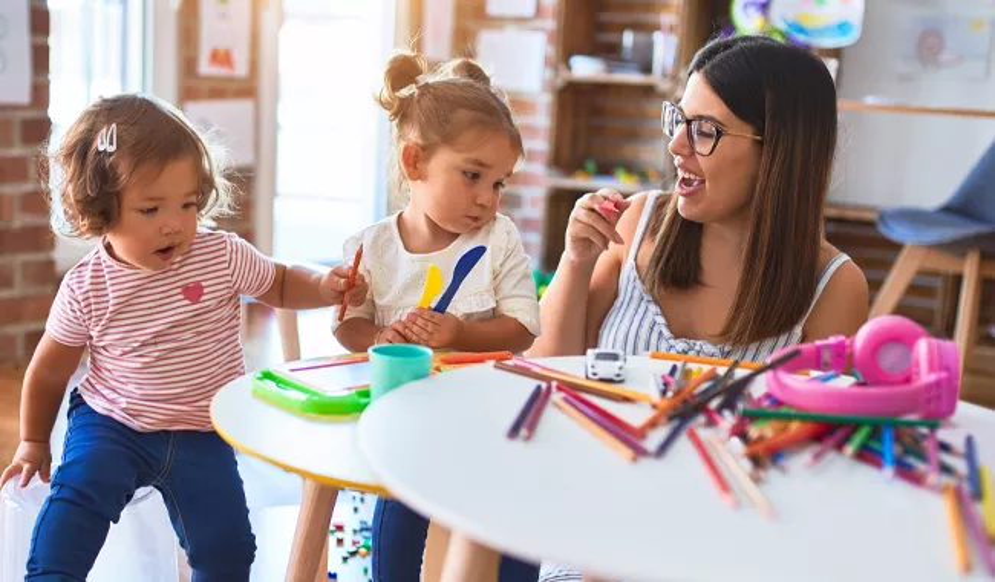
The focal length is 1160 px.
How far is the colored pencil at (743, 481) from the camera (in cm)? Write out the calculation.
Edge pixels: (709, 434), (771, 517)
Real size across the view ≈ 8.2 cm
Size in the image = √((771 − 709)² + (517 − 434)²) = 104 px
Depth = focal length × real size ÷ size in the image = 1160 × 8.2 ÷ 104 = 91.5 cm
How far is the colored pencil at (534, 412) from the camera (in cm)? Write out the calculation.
Edge pixels: (550, 382), (523, 440)
Real size across the view ≈ 5.8 cm
Size in the image = √((550 − 523)² + (440 − 382)²) = 64 px
Depth = focal length × real size ÷ size in the image = 1160 × 5.8 ÷ 64 = 105.1 cm
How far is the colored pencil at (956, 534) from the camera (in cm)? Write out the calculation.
Edge pixels: (948, 483), (965, 574)
Real size across the view ≈ 6.7 cm
Size in the image = √((965 − 948)² + (574 − 483)²) = 93 px
Depth = focal length × real size ÷ size in the image = 1160 × 6.7 ÷ 93 = 83.6 cm
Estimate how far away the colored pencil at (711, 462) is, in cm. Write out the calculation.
Edge pixels: (687, 428), (735, 505)
Real size across the view ≈ 7.3 cm
Size in the image = √((735 − 687)² + (505 − 428)²) = 91 px
Depth = focal length × real size ÷ size in the image = 1160 × 7.3 ÷ 91 = 93.1 cm
